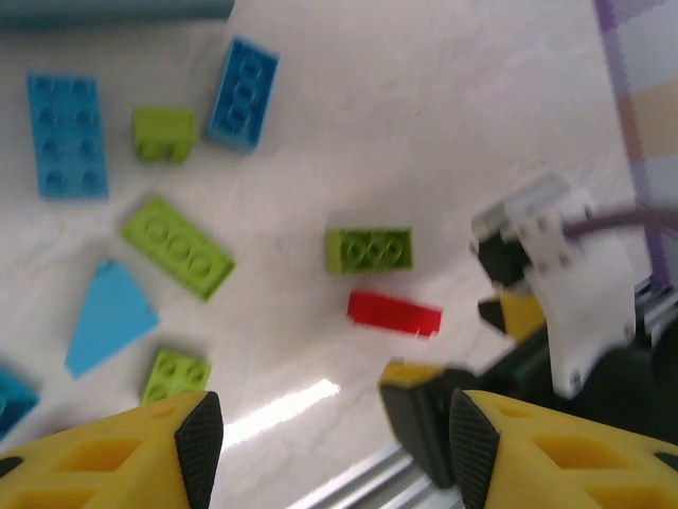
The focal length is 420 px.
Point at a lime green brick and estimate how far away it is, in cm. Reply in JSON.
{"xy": [159, 230], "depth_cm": 24.4}
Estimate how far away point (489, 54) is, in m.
0.396
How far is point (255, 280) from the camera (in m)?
0.279
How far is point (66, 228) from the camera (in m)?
0.230
